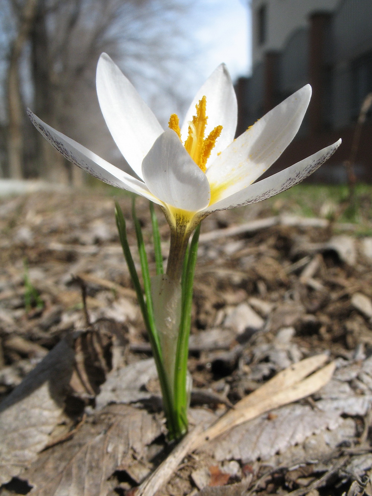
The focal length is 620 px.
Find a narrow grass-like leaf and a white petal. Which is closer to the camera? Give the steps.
Narrow grass-like leaf: pixel (148, 325), depth ≈ 15.7 cm
White petal: pixel (276, 181), depth ≈ 13.2 cm
Compare the depths: 13.2 < 15.7
Closer: white petal
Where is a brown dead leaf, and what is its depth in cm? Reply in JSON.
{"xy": [271, 433], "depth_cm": 16.8}
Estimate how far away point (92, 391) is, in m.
0.178
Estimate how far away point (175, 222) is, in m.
0.148
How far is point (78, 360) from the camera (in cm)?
17.9
